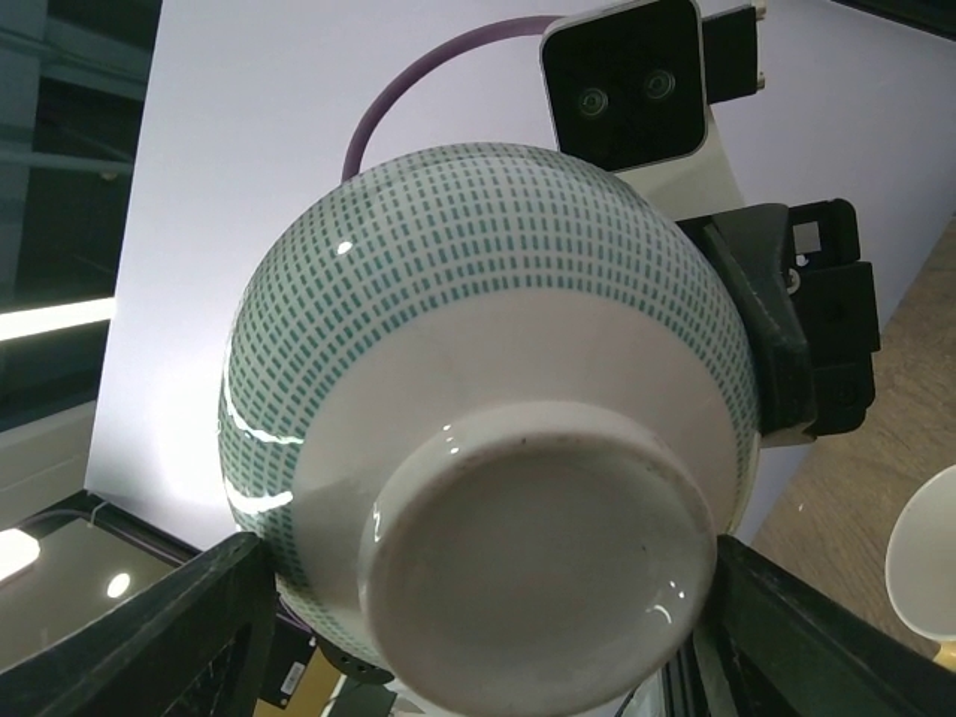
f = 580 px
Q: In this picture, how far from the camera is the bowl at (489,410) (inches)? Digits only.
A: 3.0
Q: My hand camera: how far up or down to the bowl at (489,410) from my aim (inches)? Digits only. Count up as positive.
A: 1.3
